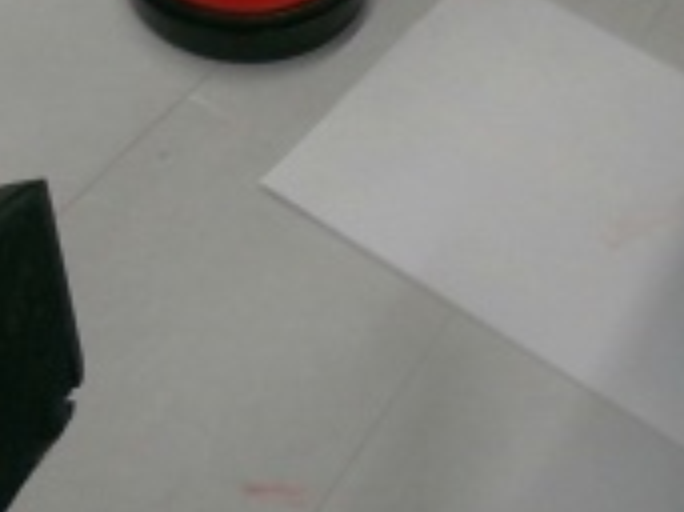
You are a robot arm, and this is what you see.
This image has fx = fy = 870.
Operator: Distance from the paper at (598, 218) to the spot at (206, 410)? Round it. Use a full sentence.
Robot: A straight line from the spot at (206, 410) to the paper at (598, 218) would be 11 centimeters long.
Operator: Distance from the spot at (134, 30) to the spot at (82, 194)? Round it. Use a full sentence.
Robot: A straight line from the spot at (82, 194) to the spot at (134, 30) would be 6 centimeters long.
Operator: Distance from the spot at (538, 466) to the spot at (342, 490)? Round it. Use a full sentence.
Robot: A straight line from the spot at (342, 490) to the spot at (538, 466) would be 4 centimeters long.
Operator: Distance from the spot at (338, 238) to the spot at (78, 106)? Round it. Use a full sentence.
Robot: A straight line from the spot at (78, 106) to the spot at (338, 238) would be 8 centimeters long.
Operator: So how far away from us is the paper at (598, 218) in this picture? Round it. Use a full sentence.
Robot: The camera depth at the paper at (598, 218) is 22 centimeters.
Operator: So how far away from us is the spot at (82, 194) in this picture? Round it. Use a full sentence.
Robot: The photo places the spot at (82, 194) at a depth of 22 centimeters.
